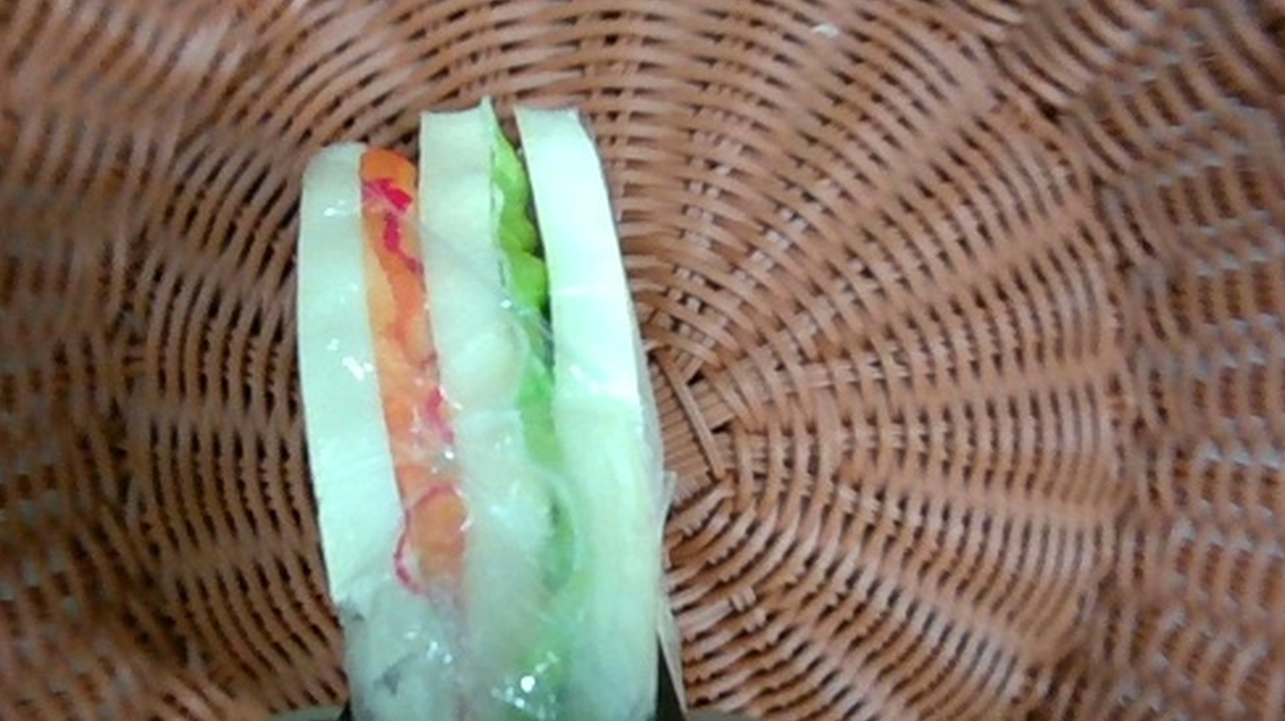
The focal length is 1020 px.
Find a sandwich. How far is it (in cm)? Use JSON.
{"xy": [467, 488], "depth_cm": 14.1}
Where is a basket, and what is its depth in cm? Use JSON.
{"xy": [1017, 219], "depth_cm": 21.0}
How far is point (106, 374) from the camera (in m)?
0.212
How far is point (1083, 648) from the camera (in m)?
0.224
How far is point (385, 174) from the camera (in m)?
0.163
